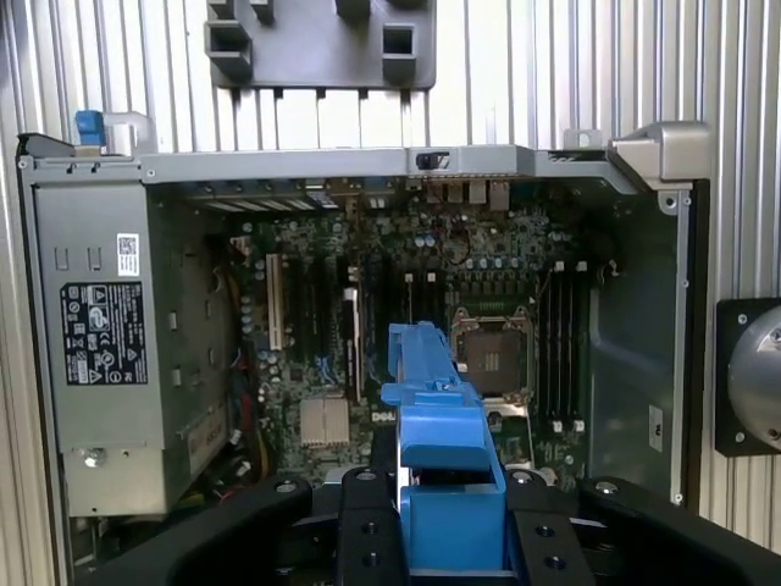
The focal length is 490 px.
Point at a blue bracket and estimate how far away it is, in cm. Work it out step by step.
Position in the image: (452, 521)
Endpoints: (400, 454), (492, 440)
Apparent span = √((492 - 400)² + (454 - 440)²) = 93 px
Physical span ≈ 2.2 cm
Depth = focal length × physical span / apparent span = 490 × 2.2 / 93 = 11.6 cm
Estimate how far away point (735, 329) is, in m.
0.478
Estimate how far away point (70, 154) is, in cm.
31.7
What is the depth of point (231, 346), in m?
0.434
